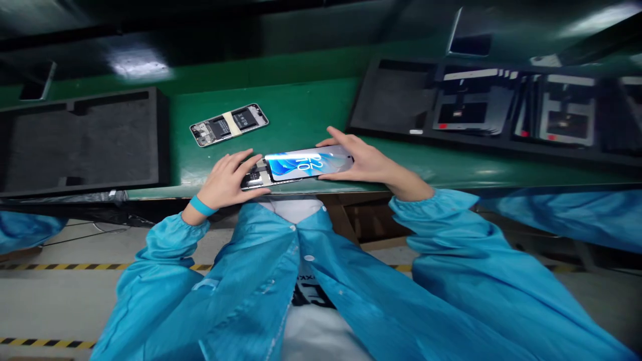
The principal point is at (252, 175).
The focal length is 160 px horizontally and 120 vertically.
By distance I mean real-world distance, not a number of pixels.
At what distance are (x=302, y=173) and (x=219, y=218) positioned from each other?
0.847 metres

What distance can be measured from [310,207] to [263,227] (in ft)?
0.487

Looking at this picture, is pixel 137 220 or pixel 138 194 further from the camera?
pixel 137 220

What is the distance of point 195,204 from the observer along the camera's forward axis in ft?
0.949

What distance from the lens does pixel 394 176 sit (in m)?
0.253

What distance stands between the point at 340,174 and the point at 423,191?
0.410ft

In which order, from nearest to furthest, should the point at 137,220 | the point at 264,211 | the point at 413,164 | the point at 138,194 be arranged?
the point at 413,164, the point at 138,194, the point at 264,211, the point at 137,220

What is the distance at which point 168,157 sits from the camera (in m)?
0.363

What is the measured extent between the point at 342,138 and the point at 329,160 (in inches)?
2.58

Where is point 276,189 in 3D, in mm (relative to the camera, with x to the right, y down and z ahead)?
(49, 37, 322)

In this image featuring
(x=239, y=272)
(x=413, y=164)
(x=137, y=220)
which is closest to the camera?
(x=239, y=272)

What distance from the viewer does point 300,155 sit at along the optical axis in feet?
1.008

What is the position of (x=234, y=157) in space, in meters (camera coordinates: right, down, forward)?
(-0.034, -0.049, 0.297)

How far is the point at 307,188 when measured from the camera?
0.314 m

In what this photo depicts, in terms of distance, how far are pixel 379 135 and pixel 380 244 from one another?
3.008 feet

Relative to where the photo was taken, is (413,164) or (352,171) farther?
(413,164)

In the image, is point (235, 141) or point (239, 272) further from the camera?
point (235, 141)

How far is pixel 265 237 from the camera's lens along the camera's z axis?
1.347 ft

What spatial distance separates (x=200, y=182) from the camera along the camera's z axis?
0.344m

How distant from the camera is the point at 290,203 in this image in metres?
0.432

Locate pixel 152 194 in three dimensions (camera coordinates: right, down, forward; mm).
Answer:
(-234, 55, 363)

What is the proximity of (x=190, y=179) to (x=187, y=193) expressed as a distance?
0.039 meters

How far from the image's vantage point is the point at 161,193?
360 mm
